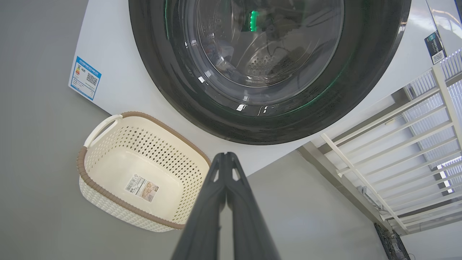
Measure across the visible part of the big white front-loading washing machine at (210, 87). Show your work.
Real span ~ 76.3 cm
Endpoints: (71, 87), (400, 87)
Span in pixels = 400 - 71 = 329 px
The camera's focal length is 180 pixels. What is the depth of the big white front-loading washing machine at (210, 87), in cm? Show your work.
Depth = focal length * real span / span in pixels = 180 * 76.3 / 329 = 41.7 cm
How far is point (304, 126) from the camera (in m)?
0.373
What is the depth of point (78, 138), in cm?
41.3
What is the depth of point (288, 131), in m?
0.386
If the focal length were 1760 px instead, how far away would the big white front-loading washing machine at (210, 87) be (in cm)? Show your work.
Depth = focal length * real span / span in pixels = 1760 * 76.3 / 329 = 408.2 cm
